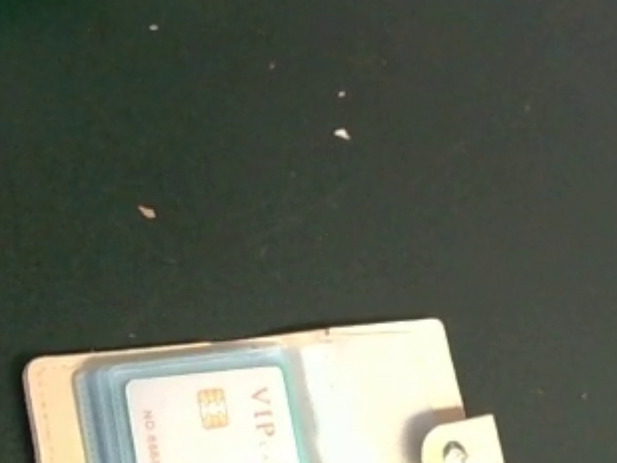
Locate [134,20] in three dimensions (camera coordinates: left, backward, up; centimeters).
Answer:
(5.8, -27.6, 7.0)

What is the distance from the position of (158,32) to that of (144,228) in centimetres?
7.2

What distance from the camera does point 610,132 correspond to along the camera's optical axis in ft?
1.39

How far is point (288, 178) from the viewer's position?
289mm

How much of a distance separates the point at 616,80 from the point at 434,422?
10.18 inches

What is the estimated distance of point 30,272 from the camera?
0.739ft

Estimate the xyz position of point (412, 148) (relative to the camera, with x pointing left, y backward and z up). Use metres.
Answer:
(-0.043, -0.331, 0.034)

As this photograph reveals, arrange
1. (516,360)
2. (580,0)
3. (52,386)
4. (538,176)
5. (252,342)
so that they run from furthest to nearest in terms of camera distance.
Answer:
(580,0) → (538,176) → (516,360) → (252,342) → (52,386)

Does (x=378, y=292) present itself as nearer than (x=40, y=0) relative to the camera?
No

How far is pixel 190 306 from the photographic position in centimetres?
24.9

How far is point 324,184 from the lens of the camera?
29.8 centimetres

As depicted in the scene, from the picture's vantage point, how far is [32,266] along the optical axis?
0.743ft

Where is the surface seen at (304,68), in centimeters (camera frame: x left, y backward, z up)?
(0.1, -31.2, 6.2)

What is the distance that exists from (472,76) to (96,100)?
18.5 centimetres

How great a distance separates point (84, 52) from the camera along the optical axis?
0.26 meters

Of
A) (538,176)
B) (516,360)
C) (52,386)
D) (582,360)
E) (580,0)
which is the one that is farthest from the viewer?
(580,0)

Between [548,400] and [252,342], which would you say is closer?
[252,342]

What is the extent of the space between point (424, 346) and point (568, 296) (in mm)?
104

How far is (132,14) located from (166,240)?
8.0cm

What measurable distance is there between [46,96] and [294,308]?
10.3cm

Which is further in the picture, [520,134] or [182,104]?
[520,134]

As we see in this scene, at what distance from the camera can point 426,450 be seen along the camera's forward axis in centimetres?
26.0

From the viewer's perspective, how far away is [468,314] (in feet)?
1.04
